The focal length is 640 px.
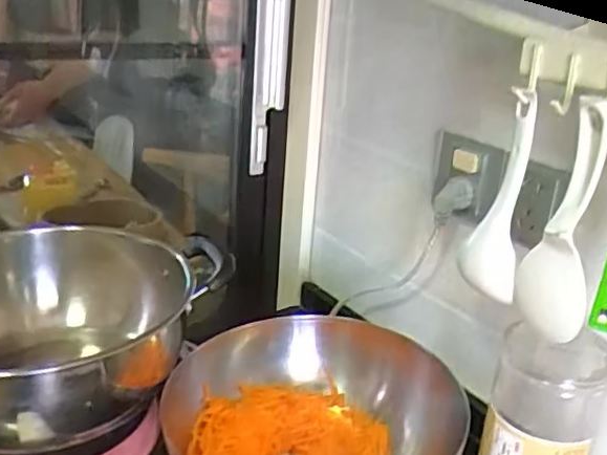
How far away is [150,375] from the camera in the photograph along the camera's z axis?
620mm

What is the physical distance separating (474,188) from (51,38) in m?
1.473

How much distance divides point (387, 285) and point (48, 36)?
4.661 ft

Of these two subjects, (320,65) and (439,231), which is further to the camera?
(320,65)

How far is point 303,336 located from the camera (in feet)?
2.240

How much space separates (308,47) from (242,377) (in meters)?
0.416

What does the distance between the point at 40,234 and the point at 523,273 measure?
502mm

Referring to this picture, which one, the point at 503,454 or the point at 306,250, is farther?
the point at 306,250

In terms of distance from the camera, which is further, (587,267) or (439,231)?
(439,231)

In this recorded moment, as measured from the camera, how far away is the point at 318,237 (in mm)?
936

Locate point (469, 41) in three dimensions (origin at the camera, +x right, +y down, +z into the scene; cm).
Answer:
(17.2, -19.3, 65.3)

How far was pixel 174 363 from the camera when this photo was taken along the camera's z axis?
0.625 m

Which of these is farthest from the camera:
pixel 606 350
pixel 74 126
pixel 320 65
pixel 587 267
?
pixel 74 126

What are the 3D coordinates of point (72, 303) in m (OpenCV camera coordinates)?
(-0.248, 0.082, 0.704)

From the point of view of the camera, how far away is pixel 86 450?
0.584 meters

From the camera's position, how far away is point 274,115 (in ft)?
3.083

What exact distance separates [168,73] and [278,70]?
0.569m

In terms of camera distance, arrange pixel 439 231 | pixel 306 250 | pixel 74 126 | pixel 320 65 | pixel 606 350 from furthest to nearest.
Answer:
pixel 74 126, pixel 306 250, pixel 320 65, pixel 439 231, pixel 606 350

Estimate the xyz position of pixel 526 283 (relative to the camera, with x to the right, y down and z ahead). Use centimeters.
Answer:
(18.9, 4.7, 53.0)

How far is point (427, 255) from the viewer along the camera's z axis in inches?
28.57

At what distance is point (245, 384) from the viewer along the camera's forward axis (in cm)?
69.6

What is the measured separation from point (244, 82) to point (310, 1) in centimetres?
22.9

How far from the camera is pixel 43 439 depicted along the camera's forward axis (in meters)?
0.547
